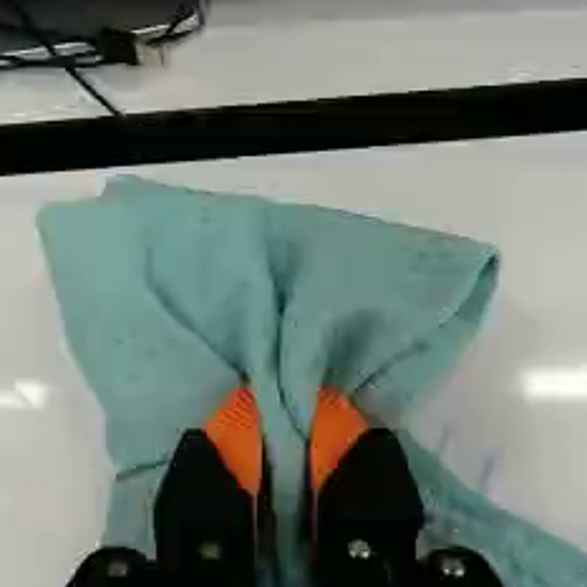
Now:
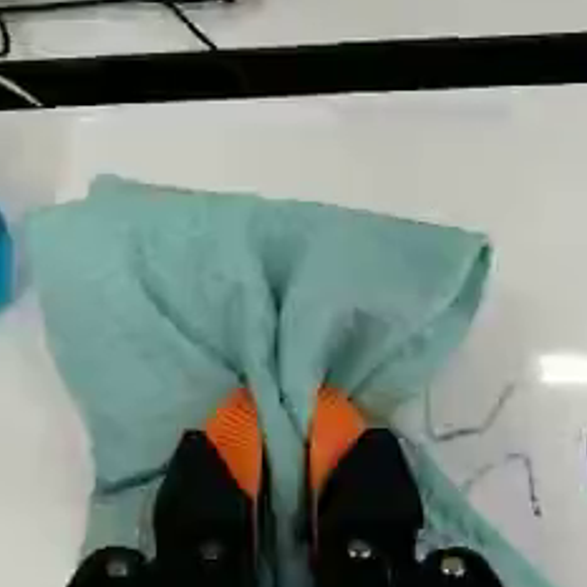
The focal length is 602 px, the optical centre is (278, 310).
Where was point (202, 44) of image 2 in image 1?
[106, 109]
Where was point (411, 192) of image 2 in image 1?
hidden
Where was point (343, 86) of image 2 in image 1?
[252, 147]
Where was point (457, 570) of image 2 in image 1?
on the gripper
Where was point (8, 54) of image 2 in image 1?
out of view
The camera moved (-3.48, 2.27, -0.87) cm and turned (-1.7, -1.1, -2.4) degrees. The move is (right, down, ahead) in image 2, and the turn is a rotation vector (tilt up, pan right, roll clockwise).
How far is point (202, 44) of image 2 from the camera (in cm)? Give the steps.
In image 1: (106, 109)
Lens distortion: small
Corrected for the turn = (106, 109) rotated by (1.7, 1.1, 2.4) degrees = (126, 83)
Disparity in x = 126 - 202 = -76 px
Pixels from centre = 126 - 278 = -152 px
Depth = (focal length * move right - pixels from centre * move ahead) / disparity = (602 * (-3.48) - (-152) * (-0.87)) / (-76) = (-2094.96 - 132.24) / (-76) = -2227.2 / (-76) = 29.3 cm
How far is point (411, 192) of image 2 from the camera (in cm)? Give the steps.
In image 1: hidden, so can't triangulate
Depth by eye: about 25.4 cm
